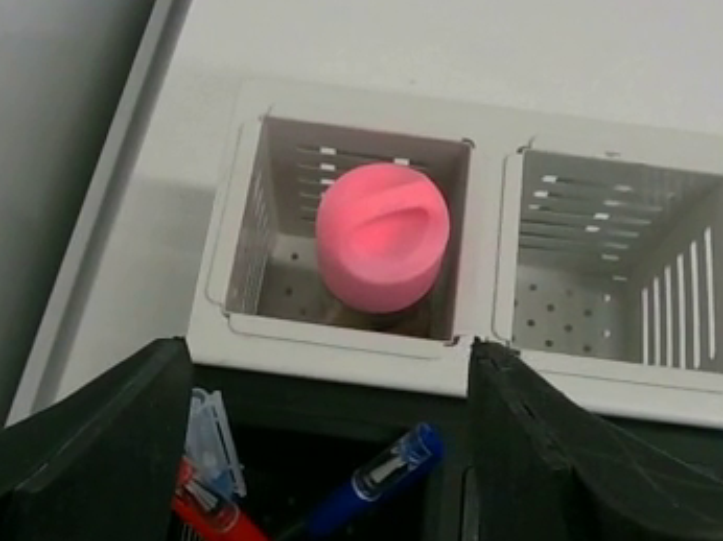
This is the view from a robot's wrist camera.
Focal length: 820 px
If the blue pen at (375, 481) and the red pen at (230, 535) exchange spots in this image, where does the red pen at (230, 535) sit relative to the blue pen at (375, 481), right or left? Right
Would it be false to say the red pen at (230, 535) is to the right of the blue pen at (375, 481) from the camera's view? Yes
If an object at the centre and the adjoining white bin at (634, 381) were listed from right to left, would the adjoining white bin at (634, 381) be listed after or before the centre object? Before
